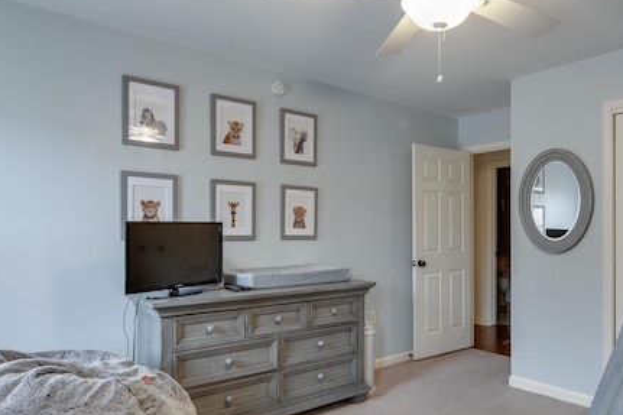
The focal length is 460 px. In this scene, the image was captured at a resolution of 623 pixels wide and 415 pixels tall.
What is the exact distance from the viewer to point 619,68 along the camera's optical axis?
291 centimetres

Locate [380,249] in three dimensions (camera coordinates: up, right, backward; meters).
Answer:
(-0.39, 0.65, -4.10)

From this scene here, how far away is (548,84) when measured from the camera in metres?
3.30

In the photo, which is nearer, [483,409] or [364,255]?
[483,409]

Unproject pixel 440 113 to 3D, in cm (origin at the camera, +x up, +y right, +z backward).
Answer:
(96, 134, -462)

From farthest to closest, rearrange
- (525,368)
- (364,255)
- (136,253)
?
(364,255) → (525,368) → (136,253)

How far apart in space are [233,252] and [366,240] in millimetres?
1251

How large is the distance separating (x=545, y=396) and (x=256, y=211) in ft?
8.38

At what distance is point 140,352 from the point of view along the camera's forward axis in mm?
2735

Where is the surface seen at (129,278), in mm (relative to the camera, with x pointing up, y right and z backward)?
(-390, -969, -2582)

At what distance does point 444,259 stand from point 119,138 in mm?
3014

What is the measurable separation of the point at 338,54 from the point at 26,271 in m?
2.26

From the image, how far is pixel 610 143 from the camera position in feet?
9.61

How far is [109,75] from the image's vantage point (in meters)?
2.92

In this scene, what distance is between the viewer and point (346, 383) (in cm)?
314

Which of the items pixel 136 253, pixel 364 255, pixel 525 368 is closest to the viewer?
pixel 136 253

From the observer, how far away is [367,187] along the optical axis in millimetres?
4048

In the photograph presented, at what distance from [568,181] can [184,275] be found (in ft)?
8.89

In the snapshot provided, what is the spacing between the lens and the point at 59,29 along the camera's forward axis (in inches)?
110

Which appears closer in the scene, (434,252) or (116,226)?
(116,226)

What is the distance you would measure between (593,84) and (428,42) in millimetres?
1247

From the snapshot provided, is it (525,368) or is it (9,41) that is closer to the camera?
(9,41)

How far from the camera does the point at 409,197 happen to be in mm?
4333
